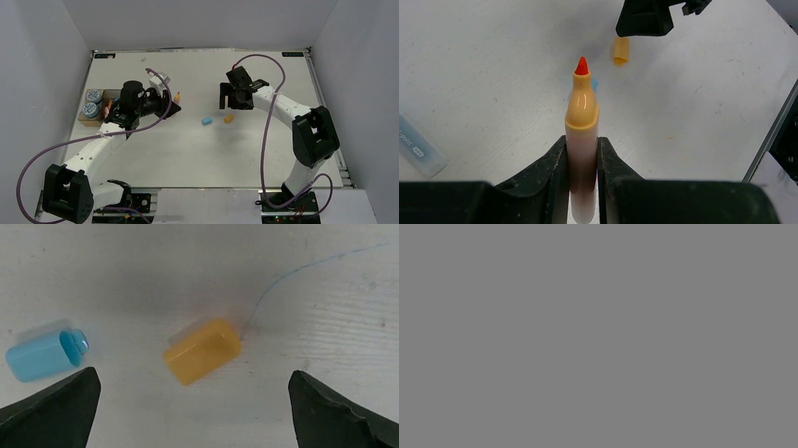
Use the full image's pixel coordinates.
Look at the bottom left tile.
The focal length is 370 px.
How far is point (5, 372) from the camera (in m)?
0.239
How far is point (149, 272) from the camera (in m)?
0.204
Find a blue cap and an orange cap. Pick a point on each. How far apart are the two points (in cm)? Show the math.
Blue cap: at (44, 355), depth ≈ 21.1 cm
Orange cap: at (200, 350), depth ≈ 20.0 cm
Gap in the image plane ≈ 9.0 cm
Depth gap = 21.1 - 20.0 = 1.1 cm
Straight-line distance = √(gap in the image plane² + depth gap²) = √(9.0² + 1.1²) = 9.1 cm
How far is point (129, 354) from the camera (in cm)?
22.3
